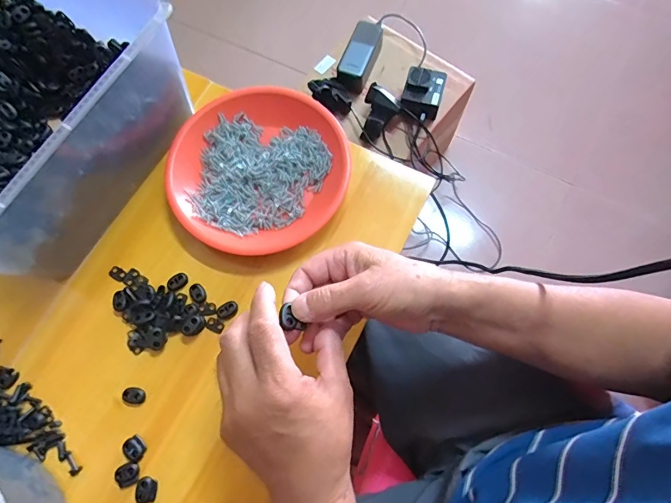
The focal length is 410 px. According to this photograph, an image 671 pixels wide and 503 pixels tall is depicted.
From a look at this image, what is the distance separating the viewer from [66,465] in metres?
0.381

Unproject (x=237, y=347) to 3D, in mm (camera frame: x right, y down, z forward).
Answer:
(-67, 66, 283)

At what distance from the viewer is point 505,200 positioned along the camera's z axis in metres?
1.063

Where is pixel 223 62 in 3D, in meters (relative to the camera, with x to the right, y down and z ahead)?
(-0.333, -0.560, 1.217)

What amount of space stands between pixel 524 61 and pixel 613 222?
0.660 meters

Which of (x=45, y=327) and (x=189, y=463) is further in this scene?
(x=45, y=327)

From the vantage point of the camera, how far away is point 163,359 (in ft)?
1.343

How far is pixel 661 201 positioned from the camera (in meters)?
0.968

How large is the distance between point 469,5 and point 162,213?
4.280ft

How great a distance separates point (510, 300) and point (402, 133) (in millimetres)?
530

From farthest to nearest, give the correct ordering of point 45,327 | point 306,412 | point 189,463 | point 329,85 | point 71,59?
point 329,85, point 71,59, point 45,327, point 189,463, point 306,412

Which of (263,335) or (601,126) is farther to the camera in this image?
(601,126)

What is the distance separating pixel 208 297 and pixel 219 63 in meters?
1.029

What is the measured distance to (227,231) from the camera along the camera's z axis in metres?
0.431

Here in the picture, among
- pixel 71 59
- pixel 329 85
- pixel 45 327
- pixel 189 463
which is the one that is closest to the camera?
pixel 189 463

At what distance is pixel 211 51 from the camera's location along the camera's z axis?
120.4 centimetres

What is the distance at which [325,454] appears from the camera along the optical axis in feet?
0.877

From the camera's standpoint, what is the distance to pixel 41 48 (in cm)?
48.4

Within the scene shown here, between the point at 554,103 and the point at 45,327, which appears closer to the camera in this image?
the point at 45,327

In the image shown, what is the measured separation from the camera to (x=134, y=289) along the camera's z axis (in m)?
0.423

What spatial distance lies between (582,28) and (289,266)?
125.5cm

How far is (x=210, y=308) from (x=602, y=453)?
1.145 ft

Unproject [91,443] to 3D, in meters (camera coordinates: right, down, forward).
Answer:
(-0.229, 0.180, 0.385)
